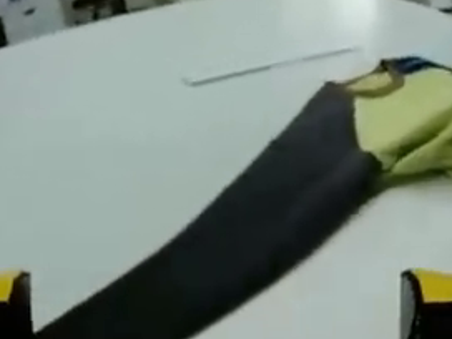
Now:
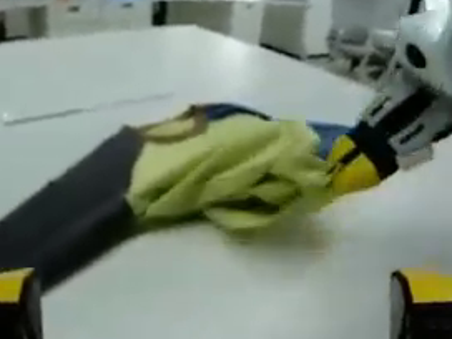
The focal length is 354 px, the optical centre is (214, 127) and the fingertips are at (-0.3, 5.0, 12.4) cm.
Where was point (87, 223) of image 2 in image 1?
[340, 180]
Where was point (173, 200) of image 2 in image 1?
[425, 157]
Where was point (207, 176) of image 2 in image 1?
out of view
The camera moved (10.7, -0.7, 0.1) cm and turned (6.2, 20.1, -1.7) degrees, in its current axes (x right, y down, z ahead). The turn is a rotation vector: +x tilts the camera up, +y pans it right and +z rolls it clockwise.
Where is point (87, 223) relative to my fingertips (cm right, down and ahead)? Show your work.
In image 1: (340, 180)
Lens distortion: too large to triangulate
Depth by eye ≈ 28.5 cm
Right of the camera ≈ -11.0 cm
Down from the camera ≈ 8.3 cm
Offset = (right, down, depth) − fingertips = (-11.0, 8.3, 28.5) − (-0.3, 5.0, 12.4) = (-10.7, 3.3, 16.1) cm
Between the fingers? no
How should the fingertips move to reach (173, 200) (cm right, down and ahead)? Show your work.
In image 1: (425, 157)
Lens distortion: too large to triangulate
Depth by eye ≈ 30.9 cm
Right of the camera = (x − centre x) × depth ÷ focal length = (173 − 214) × 30.9 ÷ 354 = -3.6 cm
Down from the camera = (y − centre y) × depth ÷ focal length = (200 − 127) × 30.9 ÷ 354 = 6.4 cm
Offset = (right, down, depth) − fingertips = (-3.6, 6.4, 30.9) − (-0.3, 5.0, 12.4) = (-3.3, 1.4, 18.5) cm
Between the fingers? no
